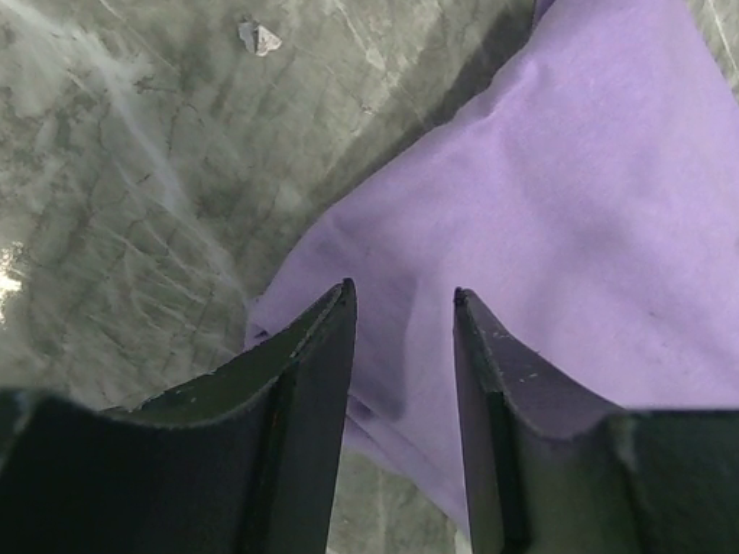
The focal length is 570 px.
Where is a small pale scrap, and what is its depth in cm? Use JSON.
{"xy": [259, 35], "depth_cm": 16.4}
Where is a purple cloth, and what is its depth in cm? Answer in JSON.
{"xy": [631, 214], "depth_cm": 18.7}
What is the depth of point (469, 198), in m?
0.173
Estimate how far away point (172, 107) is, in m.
0.153
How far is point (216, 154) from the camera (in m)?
0.159
